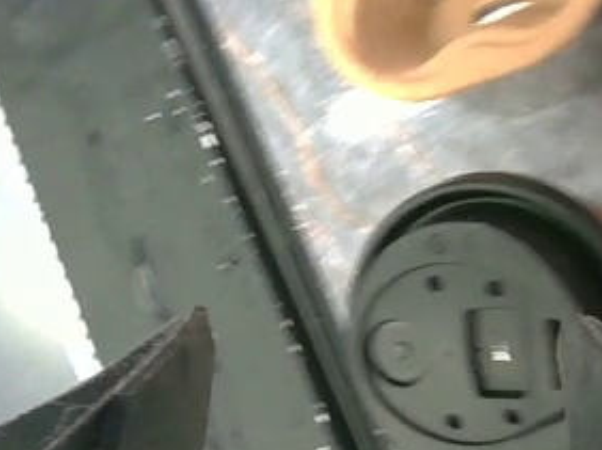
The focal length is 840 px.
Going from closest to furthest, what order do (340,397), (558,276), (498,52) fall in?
1. (558,276)
2. (498,52)
3. (340,397)

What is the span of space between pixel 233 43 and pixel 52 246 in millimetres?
150

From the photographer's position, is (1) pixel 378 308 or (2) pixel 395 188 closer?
(1) pixel 378 308

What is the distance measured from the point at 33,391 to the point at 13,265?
0.223 feet

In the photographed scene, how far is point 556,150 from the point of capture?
300 millimetres

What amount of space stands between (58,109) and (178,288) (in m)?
0.112

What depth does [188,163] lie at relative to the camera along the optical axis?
15.49 inches

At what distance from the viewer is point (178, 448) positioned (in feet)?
0.437

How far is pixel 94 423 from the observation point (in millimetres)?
100

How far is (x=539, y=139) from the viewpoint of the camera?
30.4cm

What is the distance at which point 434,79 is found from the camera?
0.908 feet

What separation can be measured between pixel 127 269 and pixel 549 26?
24.4cm

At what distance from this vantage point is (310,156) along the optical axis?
35.9 centimetres

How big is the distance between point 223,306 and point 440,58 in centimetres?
16.8

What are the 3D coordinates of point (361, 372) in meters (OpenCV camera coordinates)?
(0.017, 0.041, 0.235)

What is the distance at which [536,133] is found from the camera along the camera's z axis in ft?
0.997

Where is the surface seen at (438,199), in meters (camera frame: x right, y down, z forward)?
(0.037, -0.007, 0.223)

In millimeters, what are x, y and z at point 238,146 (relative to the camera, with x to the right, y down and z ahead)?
(-27, -36, 381)

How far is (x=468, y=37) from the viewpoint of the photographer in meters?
0.272

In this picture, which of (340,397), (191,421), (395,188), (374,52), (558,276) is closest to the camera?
(191,421)

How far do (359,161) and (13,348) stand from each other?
0.235 meters

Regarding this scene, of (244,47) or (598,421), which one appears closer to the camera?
(598,421)

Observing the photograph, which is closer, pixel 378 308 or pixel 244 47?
pixel 378 308
